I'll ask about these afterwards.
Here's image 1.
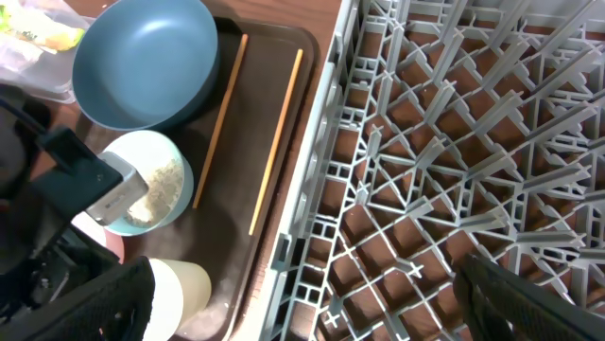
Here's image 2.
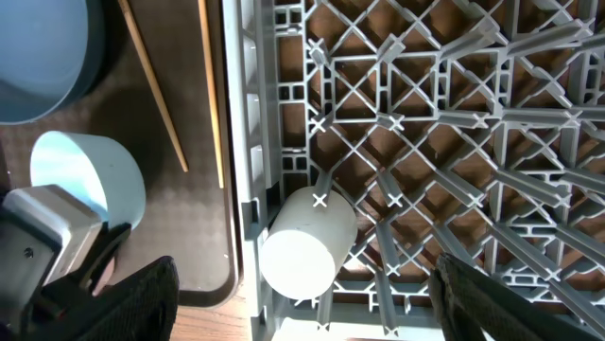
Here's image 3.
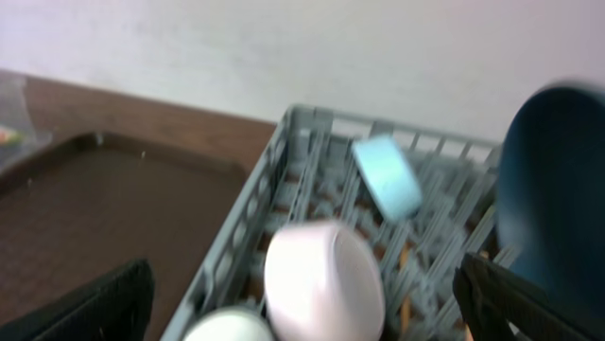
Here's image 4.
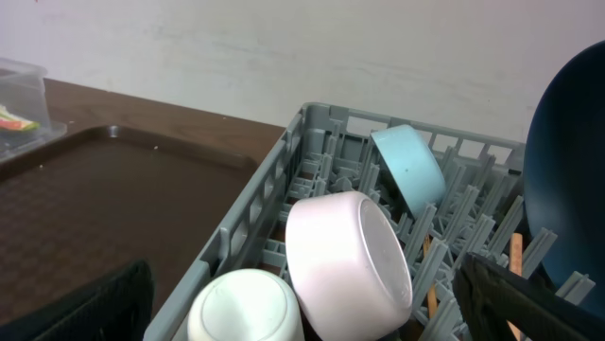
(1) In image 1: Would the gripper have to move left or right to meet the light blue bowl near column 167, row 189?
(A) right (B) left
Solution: (B)
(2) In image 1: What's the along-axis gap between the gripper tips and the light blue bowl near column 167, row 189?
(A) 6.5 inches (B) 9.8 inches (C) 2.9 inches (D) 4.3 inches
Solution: (B)
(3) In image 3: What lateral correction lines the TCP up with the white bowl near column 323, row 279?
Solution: right by 0.6 inches
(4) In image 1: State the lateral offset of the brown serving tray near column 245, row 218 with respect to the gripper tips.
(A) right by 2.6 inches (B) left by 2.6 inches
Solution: (B)
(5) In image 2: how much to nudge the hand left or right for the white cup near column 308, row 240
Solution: right by 0.2 inches
